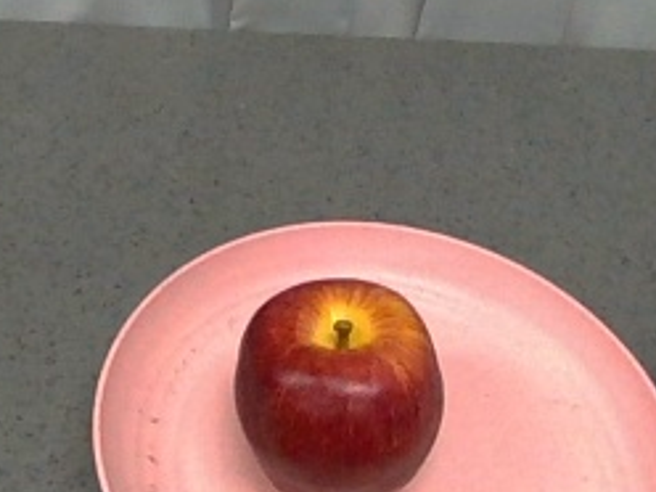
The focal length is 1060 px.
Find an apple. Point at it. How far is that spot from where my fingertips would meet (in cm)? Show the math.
Where the fingertips would meet: pixel (319, 302), depth: about 10.2 cm
Apple: pixel (339, 384), depth: about 36.8 cm
Ahead = object depth - fingertip depth = 36.8 - 10.2 = 26.6 cm
Right of the fingertips: about 3.4 cm
Down from the fingertips: about 7.7 cm
Total distance = sqrt(ahead^2 + right^2 + down^2) = sqrt(26.6^2 + 3.4^2 + 7.7^2) = 27.9 cm
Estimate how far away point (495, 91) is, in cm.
67.7
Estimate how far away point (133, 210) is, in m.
0.557
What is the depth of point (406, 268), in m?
0.500
